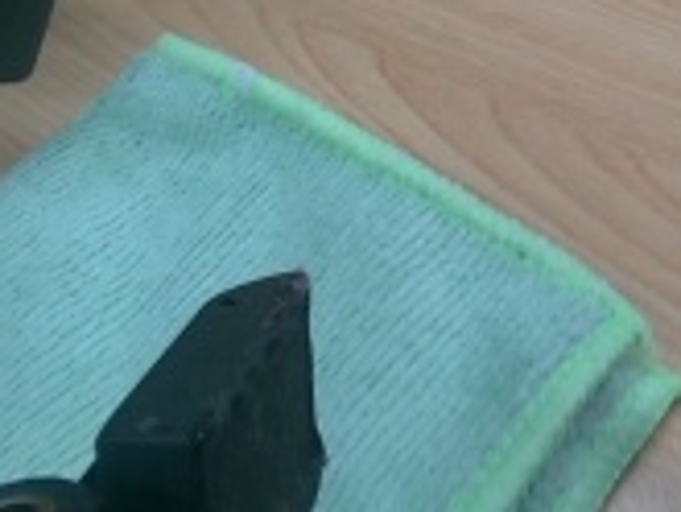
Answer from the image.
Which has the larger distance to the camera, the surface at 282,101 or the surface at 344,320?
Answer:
surface at 282,101
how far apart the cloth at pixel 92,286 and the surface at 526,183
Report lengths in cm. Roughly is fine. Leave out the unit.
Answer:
8
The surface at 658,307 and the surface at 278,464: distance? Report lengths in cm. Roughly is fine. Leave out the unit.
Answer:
8
